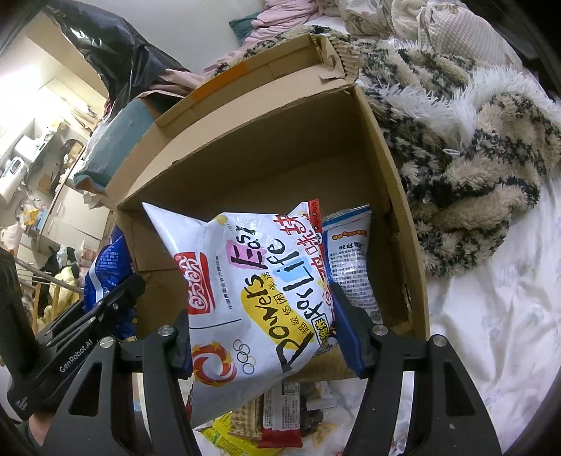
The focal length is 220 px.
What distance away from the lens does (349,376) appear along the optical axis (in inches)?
4.28

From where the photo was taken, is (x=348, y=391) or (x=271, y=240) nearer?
(x=271, y=240)

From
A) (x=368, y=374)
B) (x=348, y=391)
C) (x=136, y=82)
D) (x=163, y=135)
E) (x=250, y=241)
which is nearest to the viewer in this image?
(x=368, y=374)

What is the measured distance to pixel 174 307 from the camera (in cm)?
26.3

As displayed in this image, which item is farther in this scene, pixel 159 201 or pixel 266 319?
pixel 159 201

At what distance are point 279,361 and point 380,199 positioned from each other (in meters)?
0.164

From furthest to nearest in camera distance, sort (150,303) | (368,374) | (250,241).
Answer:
(150,303) → (250,241) → (368,374)

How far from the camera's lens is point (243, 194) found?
26.0 cm

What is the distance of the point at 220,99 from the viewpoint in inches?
10.80

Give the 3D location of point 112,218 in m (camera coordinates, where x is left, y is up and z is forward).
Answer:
(1.957, 0.188, 2.122)

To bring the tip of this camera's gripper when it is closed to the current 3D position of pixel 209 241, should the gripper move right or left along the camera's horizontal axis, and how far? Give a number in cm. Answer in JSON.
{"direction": "left", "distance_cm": 2.5}

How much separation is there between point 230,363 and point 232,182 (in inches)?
8.07

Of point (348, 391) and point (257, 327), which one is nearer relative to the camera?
point (257, 327)

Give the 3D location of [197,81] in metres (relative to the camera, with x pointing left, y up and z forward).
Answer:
(0.299, 0.611, 0.677)

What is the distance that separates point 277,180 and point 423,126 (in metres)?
0.174

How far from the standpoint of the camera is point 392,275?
0.173 m

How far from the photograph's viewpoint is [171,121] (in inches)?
11.88

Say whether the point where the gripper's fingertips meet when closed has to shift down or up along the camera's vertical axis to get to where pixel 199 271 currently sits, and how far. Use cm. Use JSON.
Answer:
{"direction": "up", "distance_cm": 2.3}

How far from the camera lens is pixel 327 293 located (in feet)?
0.311

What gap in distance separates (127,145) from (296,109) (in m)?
0.642

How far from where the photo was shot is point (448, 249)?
5.57 inches

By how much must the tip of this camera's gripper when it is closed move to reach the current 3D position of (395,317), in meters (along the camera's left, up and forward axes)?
(-0.107, -0.037, 0.027)

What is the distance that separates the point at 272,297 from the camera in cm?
8.5

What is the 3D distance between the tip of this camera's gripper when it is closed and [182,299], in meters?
0.206

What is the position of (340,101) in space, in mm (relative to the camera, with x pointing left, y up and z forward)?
(-48, 92, 125)

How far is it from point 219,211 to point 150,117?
70.9cm

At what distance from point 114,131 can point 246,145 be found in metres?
0.609
